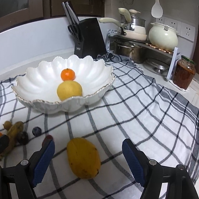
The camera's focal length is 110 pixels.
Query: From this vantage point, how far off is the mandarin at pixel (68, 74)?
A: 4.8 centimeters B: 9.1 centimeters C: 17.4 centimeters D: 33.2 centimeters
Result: D
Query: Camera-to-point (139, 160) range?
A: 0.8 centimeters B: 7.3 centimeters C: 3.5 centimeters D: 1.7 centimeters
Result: B
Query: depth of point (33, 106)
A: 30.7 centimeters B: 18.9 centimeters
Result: B
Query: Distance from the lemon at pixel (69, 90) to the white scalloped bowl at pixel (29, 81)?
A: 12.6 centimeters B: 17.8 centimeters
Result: B
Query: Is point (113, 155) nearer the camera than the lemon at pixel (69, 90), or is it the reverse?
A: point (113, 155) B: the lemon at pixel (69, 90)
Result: A
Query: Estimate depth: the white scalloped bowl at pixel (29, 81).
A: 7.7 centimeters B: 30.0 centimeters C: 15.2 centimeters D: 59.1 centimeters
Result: B
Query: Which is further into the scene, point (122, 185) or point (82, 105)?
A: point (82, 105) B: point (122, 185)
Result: A
